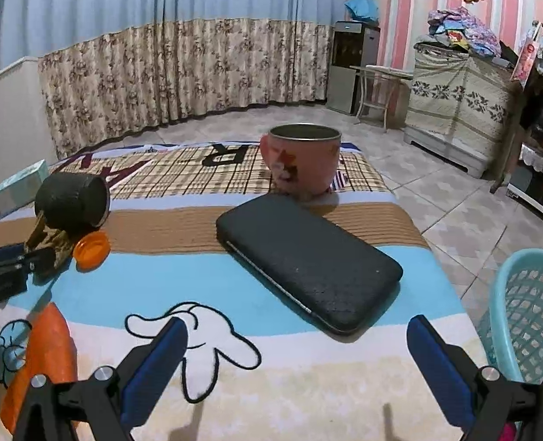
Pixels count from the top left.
Give me the range from the camera to the spot at x=321, y=52. Measure in m. Tell me briefly.
About 2.49 m.

Estimate the camera's range to the spot at x=437, y=267. Measure in m. Tell me briefly.
Somewhere near 0.21 m.

How far is the spot at x=243, y=188 to the spot at x=109, y=69 (m)? Tell me briefly.
Somewhere around 2.19 m.

